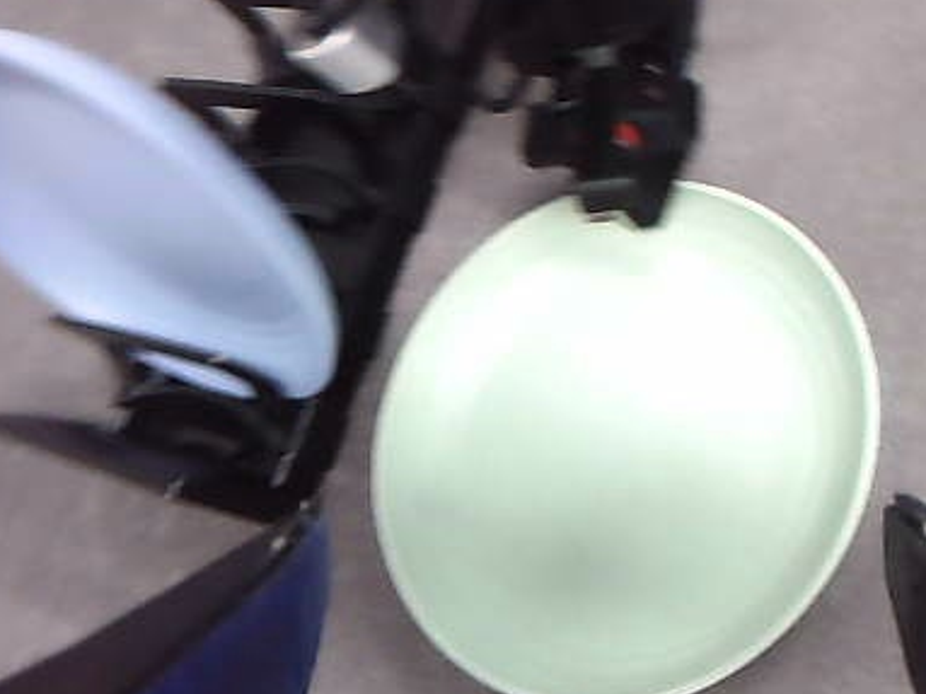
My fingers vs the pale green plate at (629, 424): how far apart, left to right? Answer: right by 8 mm
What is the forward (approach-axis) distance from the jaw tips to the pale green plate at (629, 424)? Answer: approximately 269 mm
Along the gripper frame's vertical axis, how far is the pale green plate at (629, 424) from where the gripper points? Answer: down by 117 mm
